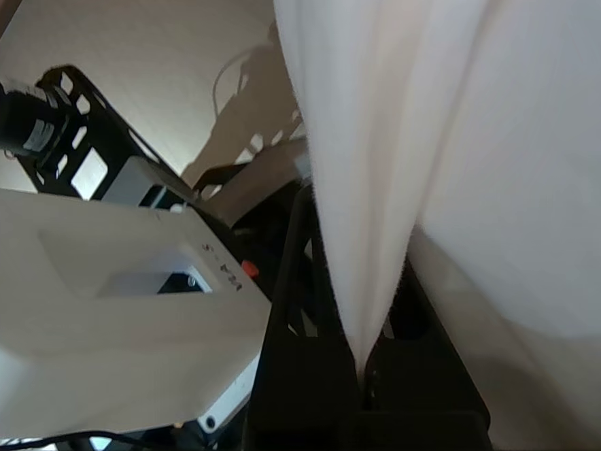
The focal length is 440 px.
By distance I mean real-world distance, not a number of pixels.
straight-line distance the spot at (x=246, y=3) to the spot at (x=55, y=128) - 64.9 centimetres.
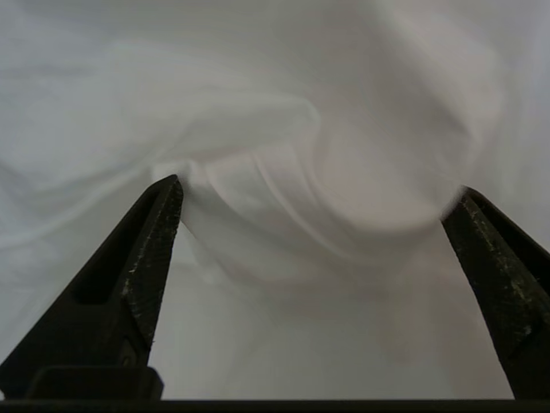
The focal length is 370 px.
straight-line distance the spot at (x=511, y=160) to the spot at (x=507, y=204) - 1.6 centimetres.
